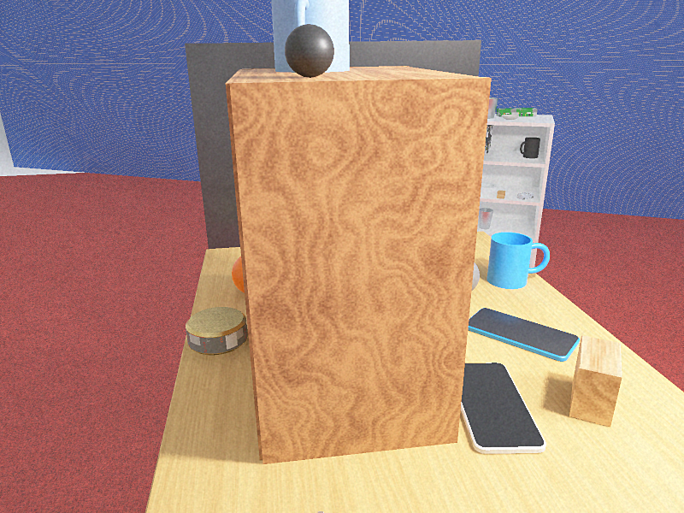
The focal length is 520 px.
If I'm looking through this camera, how far away is the point at (220, 480)? Say it as you would aloud.

fifty-one centimetres

Tell me the distance from the camera to the block near (596, 380). Say it as you would aloud.

fifty-six centimetres

i need the depth for the phone near (523, 333)
Say it as you would aloud.

seventy-five centimetres

Depth ordering question: the mug near (512, 260) in front of the point at (437, 325) relative to the camera? (Y/N)

N

